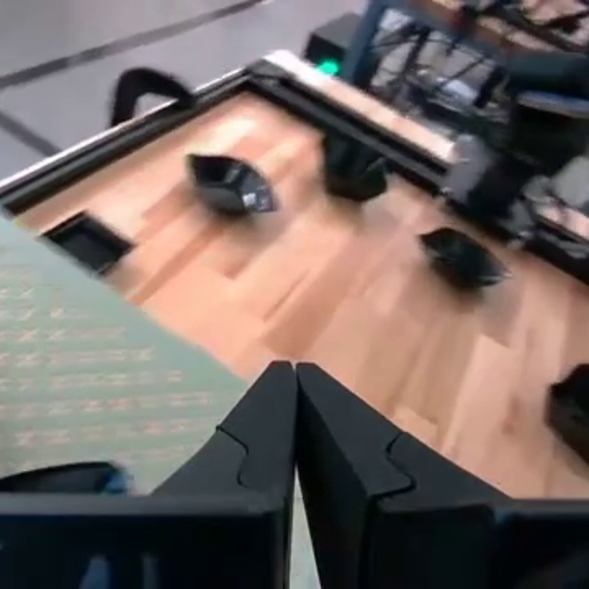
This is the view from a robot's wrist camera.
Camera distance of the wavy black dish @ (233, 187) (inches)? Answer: 21.7 in
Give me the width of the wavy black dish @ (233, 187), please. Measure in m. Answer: 0.081 m
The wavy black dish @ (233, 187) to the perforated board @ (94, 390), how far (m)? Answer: 0.380 m
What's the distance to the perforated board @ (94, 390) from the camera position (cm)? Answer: 20.4 cm
